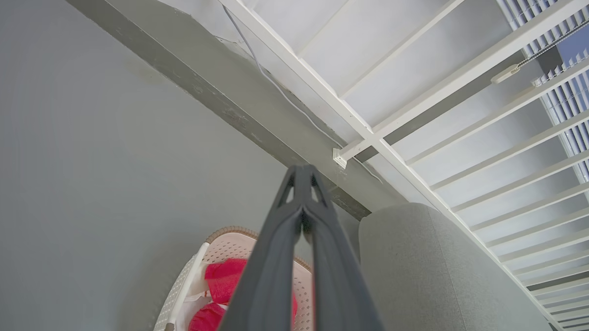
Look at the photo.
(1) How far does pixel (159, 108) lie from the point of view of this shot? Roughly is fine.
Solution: 60 cm
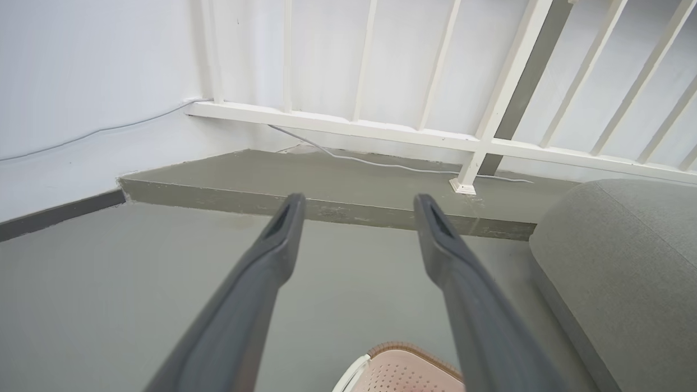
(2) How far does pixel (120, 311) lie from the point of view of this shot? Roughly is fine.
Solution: 52 cm
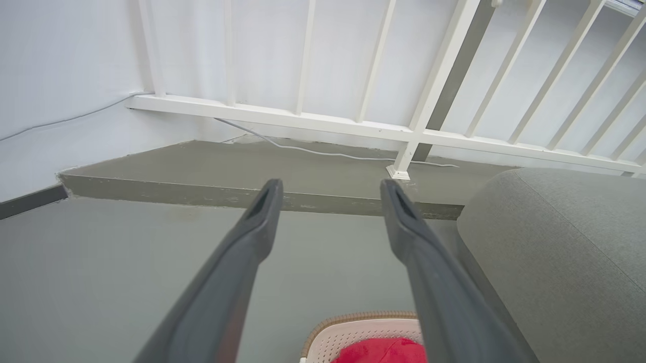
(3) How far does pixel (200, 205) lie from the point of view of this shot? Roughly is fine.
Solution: 71 cm
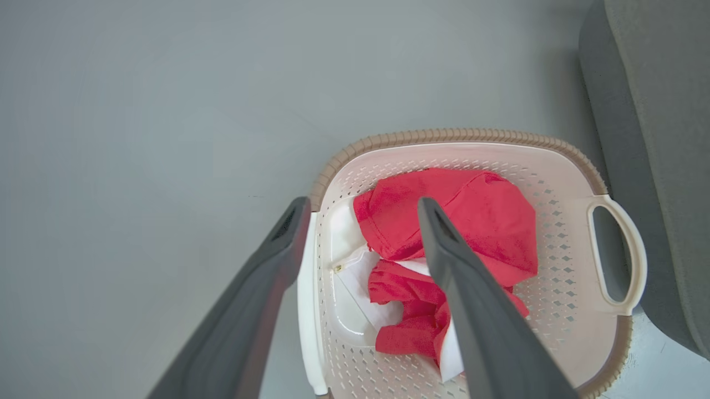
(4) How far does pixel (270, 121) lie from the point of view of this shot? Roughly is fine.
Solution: 34 cm
